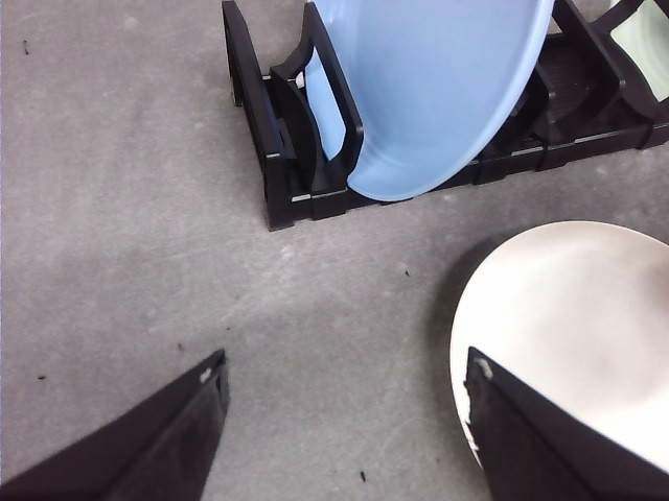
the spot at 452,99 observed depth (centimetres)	25.5
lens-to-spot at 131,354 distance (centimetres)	27.2
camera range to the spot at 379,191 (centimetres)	28.7
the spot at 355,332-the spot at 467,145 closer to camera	spot at 467,145
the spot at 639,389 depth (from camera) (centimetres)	29.6
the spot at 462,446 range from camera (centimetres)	27.3
